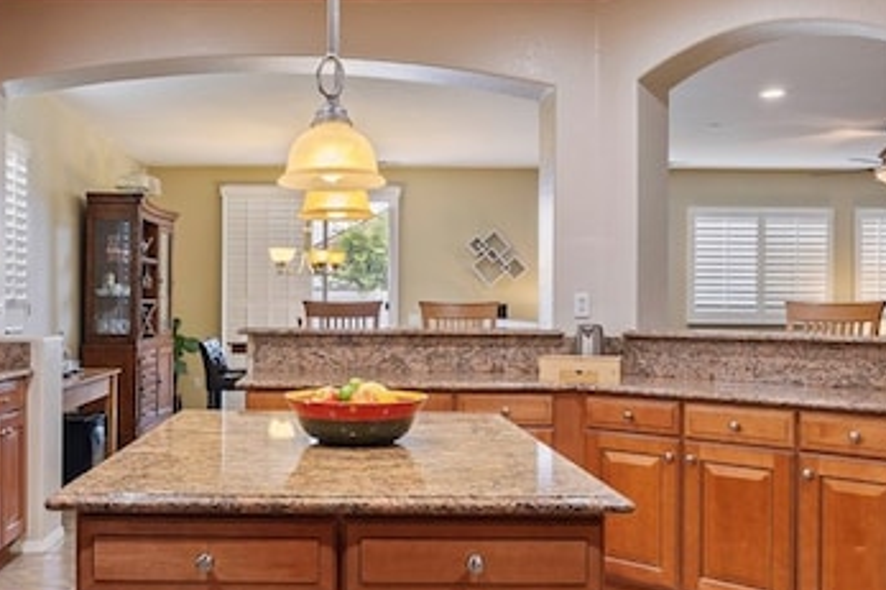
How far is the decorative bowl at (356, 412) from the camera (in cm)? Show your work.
Opposite edges: (290, 406), (423, 401)
Actual size ≈ 30.9 cm
Apparent size = √((423 - 290)² + (406 - 401)²) = 133 px
Focal length ≈ 910 px
Depth = focal length × actual size / apparent size = 910 × 30.9 / 133 = 211.4 cm
